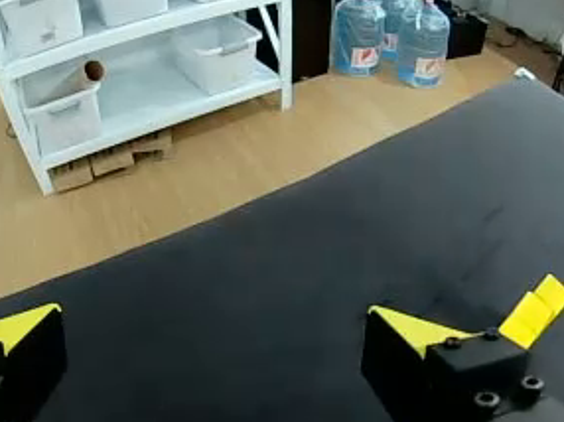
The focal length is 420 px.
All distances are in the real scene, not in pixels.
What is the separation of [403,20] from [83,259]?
1.741 metres

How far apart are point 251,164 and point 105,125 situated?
1.909 ft

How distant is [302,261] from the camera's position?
0.426 metres

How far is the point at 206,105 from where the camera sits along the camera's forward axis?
1591 mm

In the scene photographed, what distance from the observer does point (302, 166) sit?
1.560 meters

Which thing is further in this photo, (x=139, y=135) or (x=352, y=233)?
(x=139, y=135)

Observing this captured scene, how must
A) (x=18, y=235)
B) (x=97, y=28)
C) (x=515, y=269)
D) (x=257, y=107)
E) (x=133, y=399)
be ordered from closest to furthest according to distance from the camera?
(x=133, y=399) < (x=515, y=269) < (x=97, y=28) < (x=18, y=235) < (x=257, y=107)

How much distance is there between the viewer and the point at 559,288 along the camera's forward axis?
0.973ft

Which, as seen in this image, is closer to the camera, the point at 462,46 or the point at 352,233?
the point at 352,233

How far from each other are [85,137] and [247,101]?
2.469 ft

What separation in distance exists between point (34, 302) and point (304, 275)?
10.94 inches

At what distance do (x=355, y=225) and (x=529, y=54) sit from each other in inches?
103.32

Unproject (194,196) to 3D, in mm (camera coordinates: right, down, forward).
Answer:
(-308, -51, 1439)

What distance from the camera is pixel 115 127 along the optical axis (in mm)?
1452

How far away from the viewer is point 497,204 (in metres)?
0.485

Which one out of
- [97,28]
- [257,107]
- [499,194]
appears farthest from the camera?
[257,107]

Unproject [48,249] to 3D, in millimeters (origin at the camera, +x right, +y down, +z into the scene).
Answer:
(-774, 148, 1236)

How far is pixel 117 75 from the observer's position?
167.2cm

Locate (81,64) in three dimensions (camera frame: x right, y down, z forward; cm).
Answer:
(-71.0, -52.2, 129.6)

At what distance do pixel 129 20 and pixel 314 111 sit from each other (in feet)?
2.942

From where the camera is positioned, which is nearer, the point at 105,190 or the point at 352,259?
the point at 352,259

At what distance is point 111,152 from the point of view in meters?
1.509

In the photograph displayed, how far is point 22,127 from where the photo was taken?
120.3 centimetres
